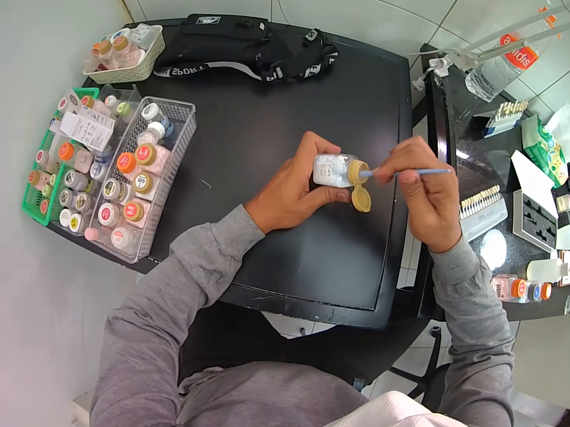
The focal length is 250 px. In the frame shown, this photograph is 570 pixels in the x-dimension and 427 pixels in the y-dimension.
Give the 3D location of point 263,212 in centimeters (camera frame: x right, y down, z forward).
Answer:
(-2.7, -0.1, 31.7)

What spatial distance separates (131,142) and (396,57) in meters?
0.606

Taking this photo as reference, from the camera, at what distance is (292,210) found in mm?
311

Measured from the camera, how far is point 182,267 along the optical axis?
0.304 meters

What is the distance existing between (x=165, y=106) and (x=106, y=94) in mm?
160

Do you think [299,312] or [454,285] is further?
[299,312]

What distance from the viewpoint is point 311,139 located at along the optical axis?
28.8cm

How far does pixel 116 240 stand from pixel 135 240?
0.031 meters

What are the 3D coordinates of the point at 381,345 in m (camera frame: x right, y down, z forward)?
(0.226, 0.310, 0.490)

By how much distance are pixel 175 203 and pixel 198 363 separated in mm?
339

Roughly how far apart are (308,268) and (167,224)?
0.826ft

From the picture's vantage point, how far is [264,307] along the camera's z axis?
363 mm

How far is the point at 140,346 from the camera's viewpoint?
0.758 feet

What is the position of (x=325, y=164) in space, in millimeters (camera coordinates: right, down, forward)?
(49, -60, 297)

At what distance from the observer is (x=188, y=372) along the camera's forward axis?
0.440 metres

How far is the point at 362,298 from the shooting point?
37.5 cm

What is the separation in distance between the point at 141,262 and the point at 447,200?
444 mm

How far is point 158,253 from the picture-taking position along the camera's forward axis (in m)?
0.384

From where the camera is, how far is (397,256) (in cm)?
38.7
